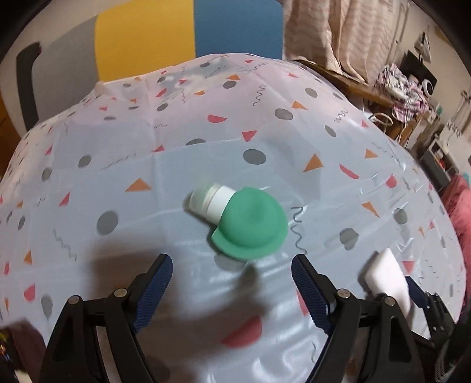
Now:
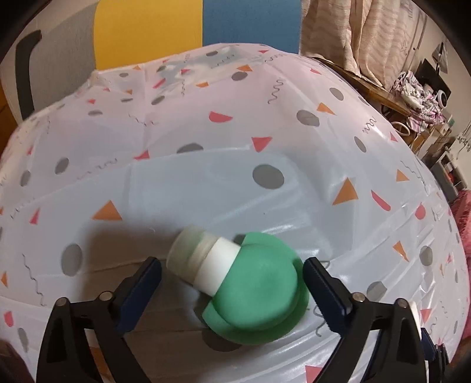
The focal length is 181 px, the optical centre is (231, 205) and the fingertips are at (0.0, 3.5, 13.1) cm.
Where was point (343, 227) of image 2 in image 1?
[312, 186]
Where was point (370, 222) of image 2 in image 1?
[337, 185]
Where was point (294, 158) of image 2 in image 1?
[273, 142]
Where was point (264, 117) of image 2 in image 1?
[250, 116]
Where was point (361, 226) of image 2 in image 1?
[328, 187]
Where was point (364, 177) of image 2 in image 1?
[332, 154]
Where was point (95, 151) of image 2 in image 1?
[115, 148]
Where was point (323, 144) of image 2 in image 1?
[296, 131]
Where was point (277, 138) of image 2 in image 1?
[260, 130]
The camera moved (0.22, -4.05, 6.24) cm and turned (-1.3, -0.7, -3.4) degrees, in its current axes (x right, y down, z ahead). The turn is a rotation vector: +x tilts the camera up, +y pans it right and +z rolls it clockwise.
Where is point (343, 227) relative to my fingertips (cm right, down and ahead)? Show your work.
Same point in image 1: (312, 186)
Lens distortion: too large to triangulate
Depth ≈ 13.8 cm
Right of the camera ≈ 10.0 cm
Down from the camera ≈ 1.9 cm
From the fingertips = (right, down, depth) − fingertips = (10.0, 1.9, 13.8) − (0.0, 3.5, 13.1) = (10.0, -1.6, 0.7) cm
Between the fingers? no
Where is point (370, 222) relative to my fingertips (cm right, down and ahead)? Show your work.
Same point in image 1: (337, 185)
Lens distortion: too large to triangulate
Depth ≈ 14.6 cm
Right of the camera ≈ 14.4 cm
Down from the camera ≈ 1.7 cm
From the fingertips = (right, down, depth) − fingertips = (14.4, 1.7, 14.6) − (0.0, 3.5, 13.1) = (14.4, -1.8, 1.5) cm
Between the fingers? no
